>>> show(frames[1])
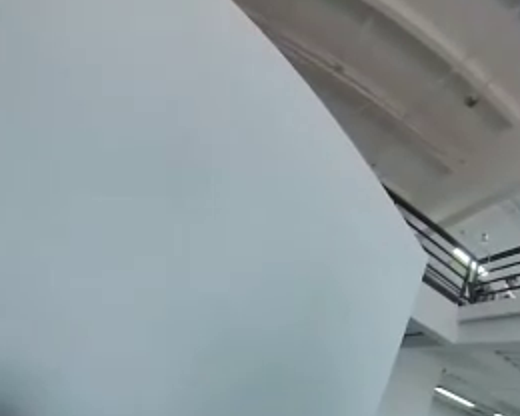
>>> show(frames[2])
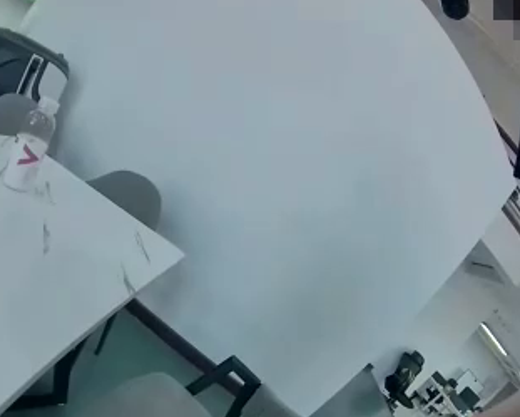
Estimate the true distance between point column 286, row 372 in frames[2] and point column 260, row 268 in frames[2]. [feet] Just about 2.0 ft.
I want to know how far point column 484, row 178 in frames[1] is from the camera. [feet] Estimated at 13.1 ft.
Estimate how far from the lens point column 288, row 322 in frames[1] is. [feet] 3.7 ft, roughly.
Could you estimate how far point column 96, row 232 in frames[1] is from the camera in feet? Maybe 3.8 ft.
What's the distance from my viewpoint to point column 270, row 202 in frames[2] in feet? Approximately 4.3 ft.
